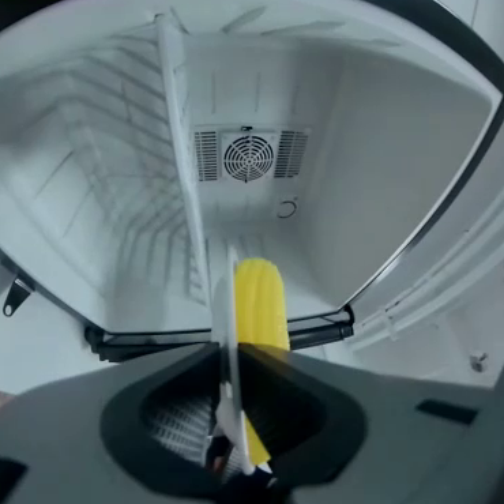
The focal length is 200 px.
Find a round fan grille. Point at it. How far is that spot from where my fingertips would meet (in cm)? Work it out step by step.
Where the fingertips would meet: at (246, 338), depth: about 11.0 cm
Round fan grille: at (249, 155), depth: about 30.7 cm
Forward = object depth - fingertip depth = 30.7 - 11.0 = 19.7 cm
Right of the fingertips: about 2.0 cm
Down from the fingertips: about -19.3 cm
Distance = sqrt(forward^2 + right^2 + down^2) = sqrt(19.7^2 + 2.0^2 + (-19.3)^2) = 27.7 cm
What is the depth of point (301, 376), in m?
0.067
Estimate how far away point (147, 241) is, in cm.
41.3
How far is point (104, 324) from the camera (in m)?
0.288
